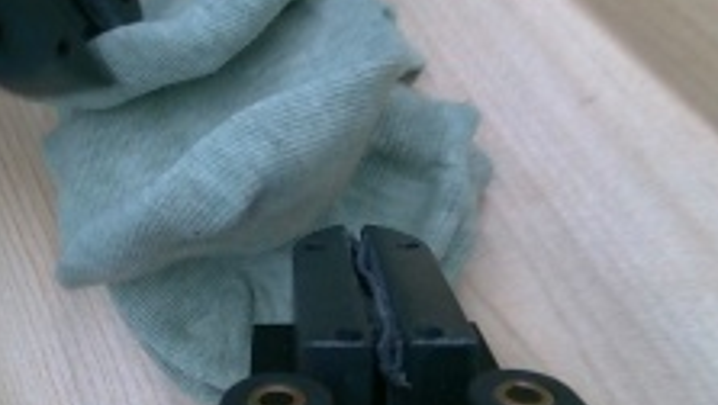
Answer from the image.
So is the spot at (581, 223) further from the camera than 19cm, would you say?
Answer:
No
